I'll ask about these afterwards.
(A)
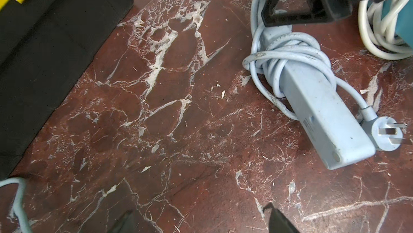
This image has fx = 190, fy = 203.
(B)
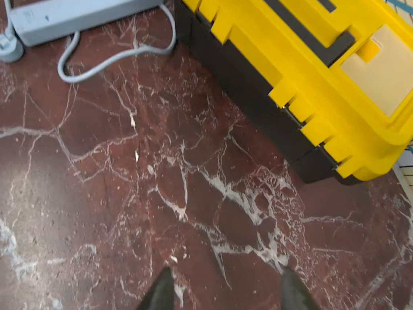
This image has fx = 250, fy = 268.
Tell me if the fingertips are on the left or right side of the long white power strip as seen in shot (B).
right
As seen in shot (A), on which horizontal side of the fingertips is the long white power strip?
right
